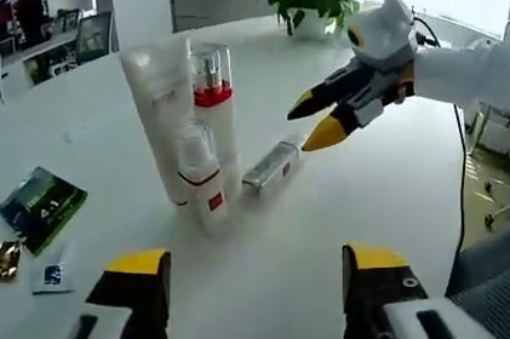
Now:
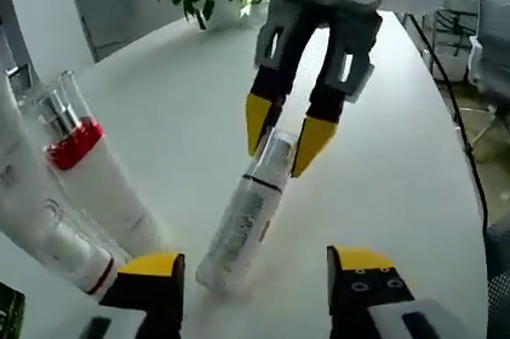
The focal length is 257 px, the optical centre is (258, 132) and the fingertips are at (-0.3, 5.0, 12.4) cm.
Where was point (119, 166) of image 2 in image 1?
[233, 118]
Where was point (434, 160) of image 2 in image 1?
[431, 194]
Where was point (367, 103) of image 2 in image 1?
[391, 142]
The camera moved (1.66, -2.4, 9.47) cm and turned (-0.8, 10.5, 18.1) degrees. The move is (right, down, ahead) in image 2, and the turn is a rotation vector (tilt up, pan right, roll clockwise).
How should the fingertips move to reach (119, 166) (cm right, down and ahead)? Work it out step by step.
Match in image 1: (233, 118)
Lens distortion: too large to triangulate
Depth by eye ≈ 15.0 cm
Right of the camera ≈ -9.1 cm
Down from the camera ≈ 2.2 cm
From the fingertips = (right, down, depth) − fingertips = (-9.1, 2.2, 15.0) − (-0.3, 5.0, 12.4) = (-8.8, -2.8, 2.6) cm
Between the fingers? no
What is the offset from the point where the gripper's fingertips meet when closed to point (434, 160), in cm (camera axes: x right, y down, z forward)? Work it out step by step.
Match in image 1: (431, 194)
Lens distortion: too large to triangulate
Depth by eye ≈ 21.9 cm
Right of the camera ≈ 18.3 cm
Down from the camera ≈ 2.9 cm
From the fingertips = (right, down, depth) − fingertips = (18.3, 2.9, 21.9) − (-0.3, 5.0, 12.4) = (18.6, -2.1, 9.5) cm
Between the fingers? no
